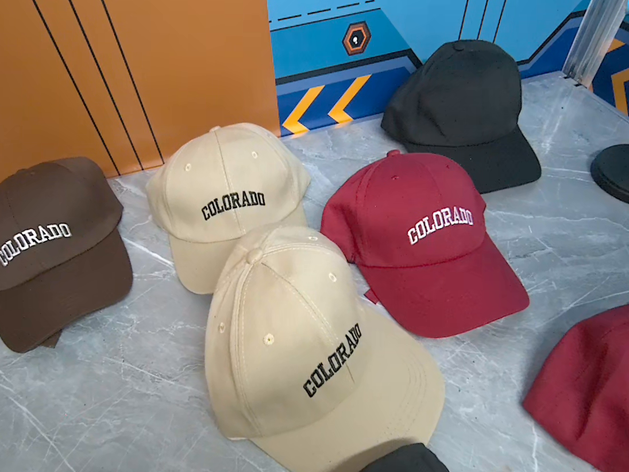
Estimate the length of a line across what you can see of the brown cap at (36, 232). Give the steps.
Real span ≈ 17.4 cm
Edges: (6, 179), (83, 316)
Span in the image = √((83 − 6)² + (316 − 179)²) = 157 px
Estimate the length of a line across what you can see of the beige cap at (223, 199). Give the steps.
Real span ≈ 18.8 cm
Edges: (170, 238), (290, 152)
Span in the image = √((290 − 170)² + (238 − 152)²) = 148 px
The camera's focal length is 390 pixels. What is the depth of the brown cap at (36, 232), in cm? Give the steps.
Distance = focal length × real span ÷ span in the image = 390 × 17.4 ÷ 157 = 43.2 cm
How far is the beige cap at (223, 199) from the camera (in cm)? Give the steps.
Distance = focal length × real span ÷ span in the image = 390 × 18.8 ÷ 148 = 49.5 cm
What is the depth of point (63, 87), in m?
0.520
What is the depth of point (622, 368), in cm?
31.3
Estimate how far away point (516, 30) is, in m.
0.674
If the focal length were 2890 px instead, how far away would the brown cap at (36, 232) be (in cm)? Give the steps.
Distance = focal length × real span ÷ span in the image = 2890 × 17.4 ÷ 157 = 320.3 cm
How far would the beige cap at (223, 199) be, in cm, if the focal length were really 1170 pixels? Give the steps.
Distance = focal length × real span ÷ span in the image = 1170 × 18.8 ÷ 148 = 148.6 cm
